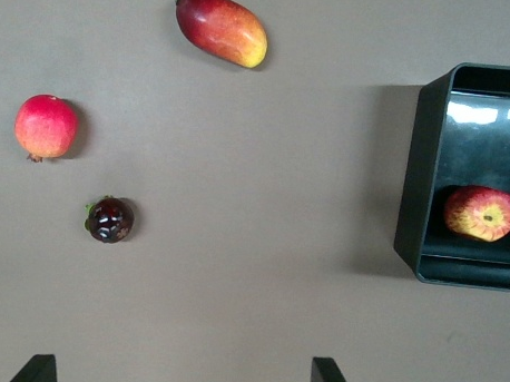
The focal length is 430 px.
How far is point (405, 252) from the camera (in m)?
0.53
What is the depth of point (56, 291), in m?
0.63
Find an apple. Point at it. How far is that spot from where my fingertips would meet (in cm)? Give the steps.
Where the fingertips would meet: at (183, 379), depth ≈ 16.4 cm
Apple: at (480, 213), depth ≈ 50.4 cm
Ahead = object depth − fingertip depth = 50.4 − 16.4 = 34.0 cm
Right of the fingertips ≈ 32.8 cm
Down from the fingertips ≈ -6.6 cm
Straight-line distance = √(ahead² + right² + down²) = √(34.0² + 32.8² + (-6.6)²) = 47.7 cm
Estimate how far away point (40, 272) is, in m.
0.63
